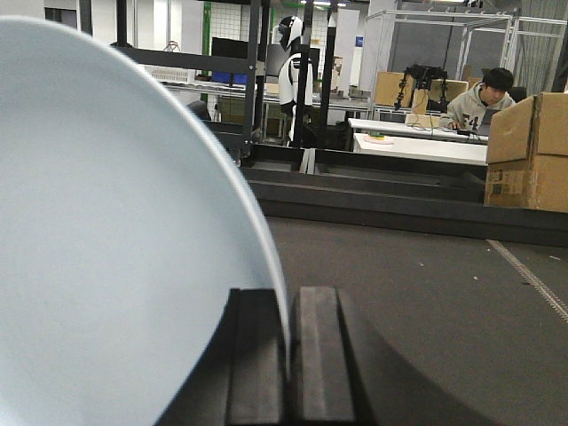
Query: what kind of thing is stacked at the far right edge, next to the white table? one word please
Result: boxes
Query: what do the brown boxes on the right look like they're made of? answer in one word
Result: cardboard
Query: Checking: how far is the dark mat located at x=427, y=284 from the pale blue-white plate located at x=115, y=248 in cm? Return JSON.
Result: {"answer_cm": 74.5}
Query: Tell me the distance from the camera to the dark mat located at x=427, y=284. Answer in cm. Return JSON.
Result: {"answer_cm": 80.5}
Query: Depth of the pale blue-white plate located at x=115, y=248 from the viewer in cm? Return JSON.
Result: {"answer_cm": 14.7}
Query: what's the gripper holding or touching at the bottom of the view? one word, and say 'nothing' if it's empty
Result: plate
